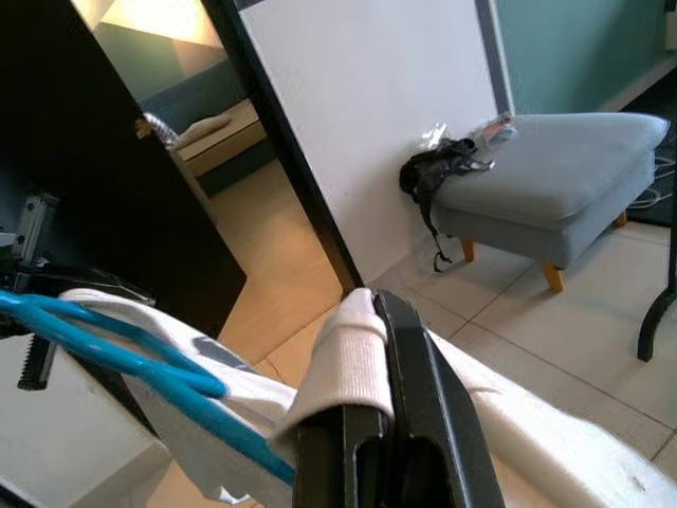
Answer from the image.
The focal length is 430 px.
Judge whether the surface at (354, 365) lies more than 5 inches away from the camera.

no

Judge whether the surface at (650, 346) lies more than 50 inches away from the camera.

no

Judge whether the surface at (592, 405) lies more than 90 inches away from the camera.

no

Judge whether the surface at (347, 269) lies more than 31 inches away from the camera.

yes

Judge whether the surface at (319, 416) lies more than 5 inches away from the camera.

no

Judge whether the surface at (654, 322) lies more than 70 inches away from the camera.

no

